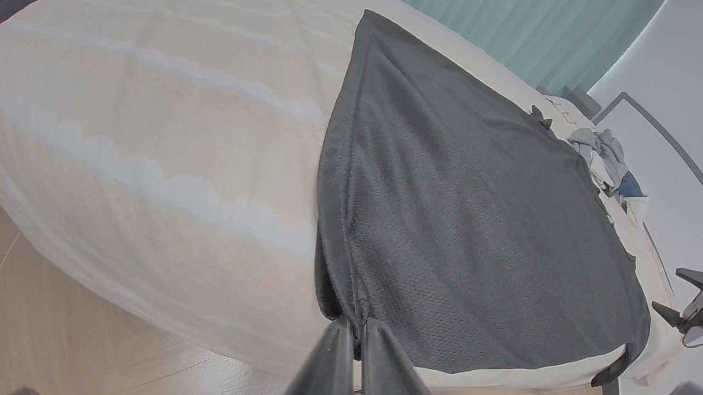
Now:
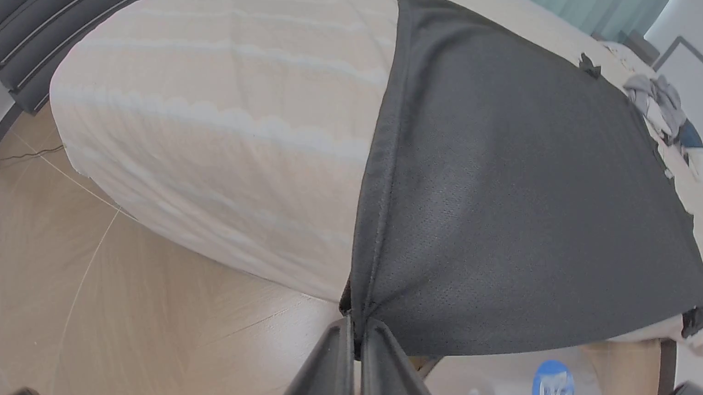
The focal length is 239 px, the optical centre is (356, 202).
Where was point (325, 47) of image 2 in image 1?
[246, 64]
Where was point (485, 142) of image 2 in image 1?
[437, 210]
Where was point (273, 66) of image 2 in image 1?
[170, 81]
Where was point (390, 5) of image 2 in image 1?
[343, 30]
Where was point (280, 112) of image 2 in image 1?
[155, 149]
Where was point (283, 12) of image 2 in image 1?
[214, 17]
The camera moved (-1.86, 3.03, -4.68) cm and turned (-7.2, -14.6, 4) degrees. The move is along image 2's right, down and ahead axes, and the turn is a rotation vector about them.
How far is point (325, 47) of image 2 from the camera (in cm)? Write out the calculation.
In image 1: (246, 64)
Lens distortion: too large to triangulate
Depth by eye ≈ 19.3 cm
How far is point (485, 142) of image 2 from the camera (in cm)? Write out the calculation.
In image 1: (437, 210)
Lens distortion: too large to triangulate
Depth by eye ≈ 16.6 cm
